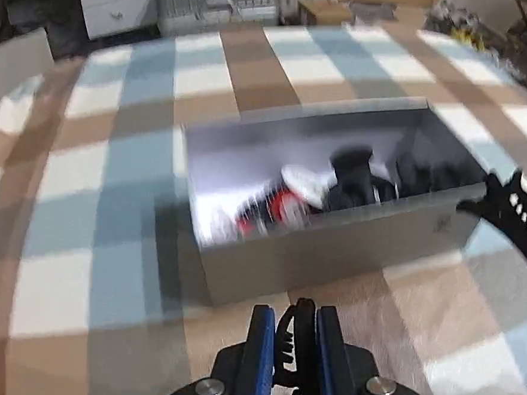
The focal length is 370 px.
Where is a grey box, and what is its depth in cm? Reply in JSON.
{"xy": [232, 157], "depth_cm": 25.3}
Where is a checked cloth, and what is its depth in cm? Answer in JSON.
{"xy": [69, 297], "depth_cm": 21.1}
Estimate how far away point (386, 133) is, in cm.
27.8
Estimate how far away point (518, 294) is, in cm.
23.1
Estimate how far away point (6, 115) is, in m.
0.328
